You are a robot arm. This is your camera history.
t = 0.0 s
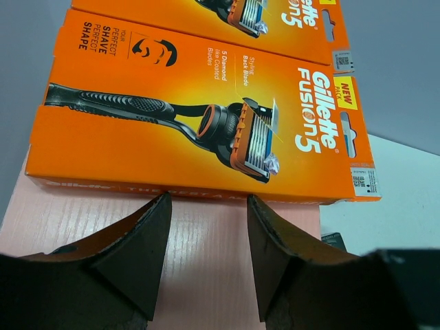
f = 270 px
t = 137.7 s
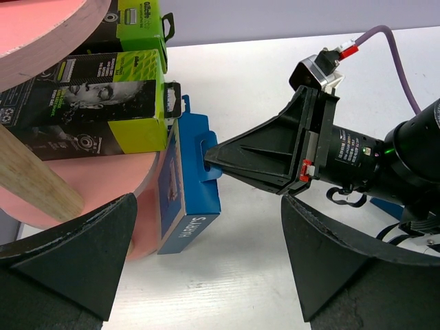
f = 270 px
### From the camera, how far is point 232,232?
440 mm from the camera.

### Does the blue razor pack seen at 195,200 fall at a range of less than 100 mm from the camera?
No.

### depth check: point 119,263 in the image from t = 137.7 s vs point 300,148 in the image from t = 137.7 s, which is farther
It's point 300,148 in the image from t = 137.7 s.

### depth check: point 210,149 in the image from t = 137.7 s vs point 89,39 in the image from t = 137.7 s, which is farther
Point 89,39 in the image from t = 137.7 s is farther.

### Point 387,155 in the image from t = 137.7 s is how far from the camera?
I'd say 240 mm.

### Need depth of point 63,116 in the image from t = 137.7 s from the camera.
The camera is 241 mm from point 63,116 in the image from t = 137.7 s.

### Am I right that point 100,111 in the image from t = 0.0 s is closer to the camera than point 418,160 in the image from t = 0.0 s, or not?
Yes.

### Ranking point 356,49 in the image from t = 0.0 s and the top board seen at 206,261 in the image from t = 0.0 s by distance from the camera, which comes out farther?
Point 356,49 in the image from t = 0.0 s, it's more distant.

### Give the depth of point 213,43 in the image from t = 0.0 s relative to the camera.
Depth: 170 mm.

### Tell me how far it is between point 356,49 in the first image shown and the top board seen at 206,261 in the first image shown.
roughly 510 mm

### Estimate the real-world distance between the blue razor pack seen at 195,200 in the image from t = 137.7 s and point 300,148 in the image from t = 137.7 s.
Estimated: 104 mm.

